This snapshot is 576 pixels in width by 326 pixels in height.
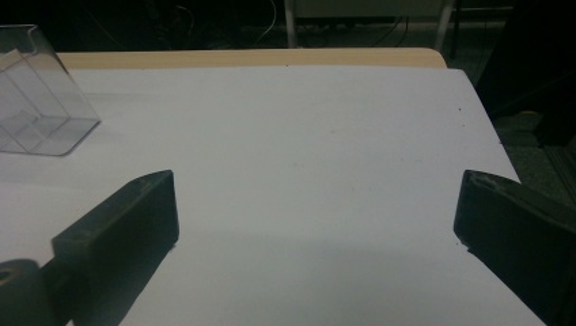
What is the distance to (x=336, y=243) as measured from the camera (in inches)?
7.66

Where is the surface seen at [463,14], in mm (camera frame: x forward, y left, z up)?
(1701, -1025, 861)

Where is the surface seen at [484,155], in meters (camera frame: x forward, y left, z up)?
(0.236, -0.158, 0.006)

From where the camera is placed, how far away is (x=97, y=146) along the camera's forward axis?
291 mm

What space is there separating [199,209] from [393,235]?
141mm

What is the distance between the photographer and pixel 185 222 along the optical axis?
0.715 ft

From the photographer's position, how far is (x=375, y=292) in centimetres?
17.1

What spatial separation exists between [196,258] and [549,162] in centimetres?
128.5

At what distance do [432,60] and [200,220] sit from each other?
351mm

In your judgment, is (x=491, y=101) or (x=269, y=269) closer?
(x=269, y=269)

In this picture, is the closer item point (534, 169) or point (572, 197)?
point (572, 197)

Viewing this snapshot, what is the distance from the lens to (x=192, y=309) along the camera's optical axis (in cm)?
17.4

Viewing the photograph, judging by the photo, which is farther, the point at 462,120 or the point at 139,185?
the point at 462,120

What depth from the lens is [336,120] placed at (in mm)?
284

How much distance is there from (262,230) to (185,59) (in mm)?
352

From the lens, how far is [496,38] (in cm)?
159.9

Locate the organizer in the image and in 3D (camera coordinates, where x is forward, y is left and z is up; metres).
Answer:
(37,102), at (0.263, 0.225, 0.054)

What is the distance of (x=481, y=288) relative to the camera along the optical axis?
0.547 ft
